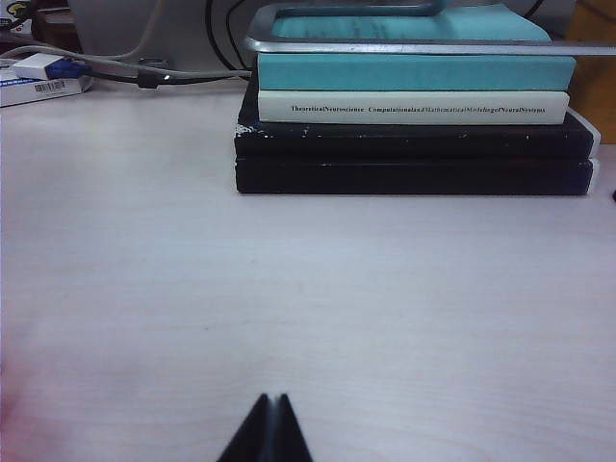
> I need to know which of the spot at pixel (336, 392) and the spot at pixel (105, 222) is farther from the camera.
the spot at pixel (105, 222)
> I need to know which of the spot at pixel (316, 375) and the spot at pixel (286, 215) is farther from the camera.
the spot at pixel (286, 215)
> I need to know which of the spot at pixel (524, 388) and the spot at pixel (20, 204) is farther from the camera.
the spot at pixel (20, 204)
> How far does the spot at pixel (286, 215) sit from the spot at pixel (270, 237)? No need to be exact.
30 millimetres
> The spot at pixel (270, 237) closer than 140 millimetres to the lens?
no
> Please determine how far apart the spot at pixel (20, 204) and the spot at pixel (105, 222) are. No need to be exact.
80 millimetres
